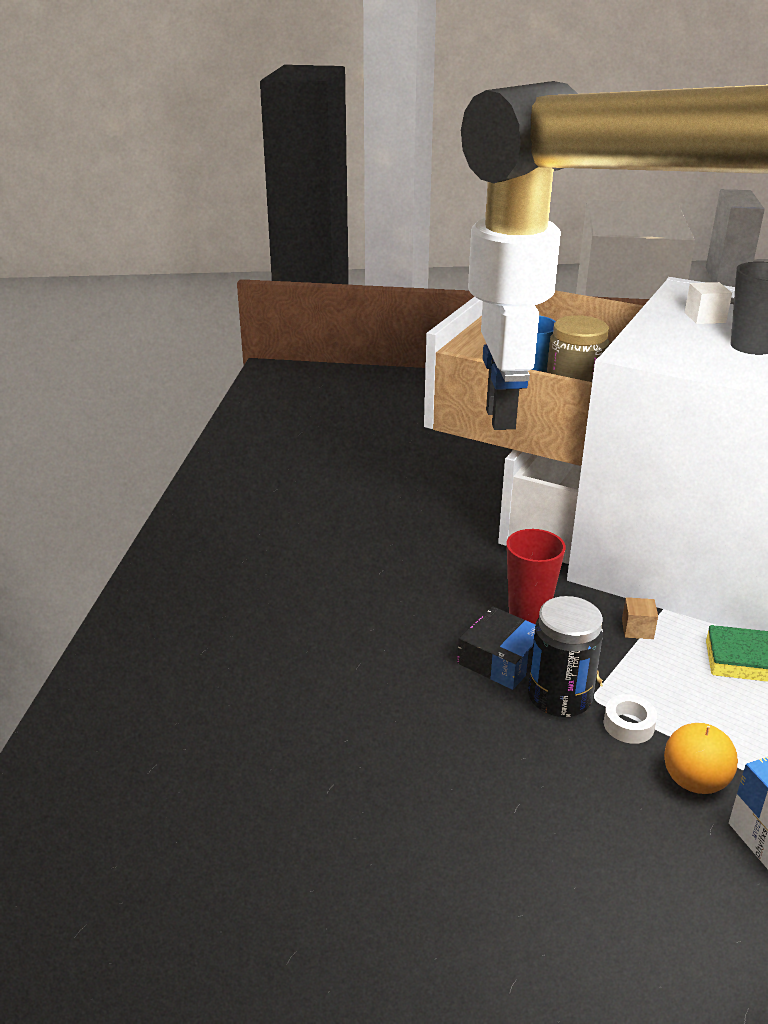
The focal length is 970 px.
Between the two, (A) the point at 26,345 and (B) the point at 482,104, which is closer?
(B) the point at 482,104

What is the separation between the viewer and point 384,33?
70.64 inches

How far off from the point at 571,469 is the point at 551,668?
0.509 m

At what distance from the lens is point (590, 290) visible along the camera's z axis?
9.569 feet

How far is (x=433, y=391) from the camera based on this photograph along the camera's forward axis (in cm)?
120.2

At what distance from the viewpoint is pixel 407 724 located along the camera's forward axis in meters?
1.009

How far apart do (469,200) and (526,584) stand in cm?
331.1

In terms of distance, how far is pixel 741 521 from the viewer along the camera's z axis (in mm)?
1069

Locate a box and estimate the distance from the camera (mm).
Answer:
[498, 647], 1055 mm

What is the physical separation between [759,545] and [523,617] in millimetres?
274

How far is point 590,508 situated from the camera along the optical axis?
1154 millimetres

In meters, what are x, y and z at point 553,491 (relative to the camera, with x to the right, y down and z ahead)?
(0.208, -0.025, 1.190)

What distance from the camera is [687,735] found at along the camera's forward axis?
917 mm

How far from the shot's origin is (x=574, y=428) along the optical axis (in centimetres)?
113.5

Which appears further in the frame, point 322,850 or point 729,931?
point 322,850

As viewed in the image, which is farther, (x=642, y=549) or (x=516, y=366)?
(x=642, y=549)

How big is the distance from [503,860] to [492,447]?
773 mm

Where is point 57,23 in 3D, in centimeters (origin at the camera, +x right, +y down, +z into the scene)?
(-121.7, -182.0, 361.8)

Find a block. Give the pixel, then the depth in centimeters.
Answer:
[708,303], 114.3 centimeters
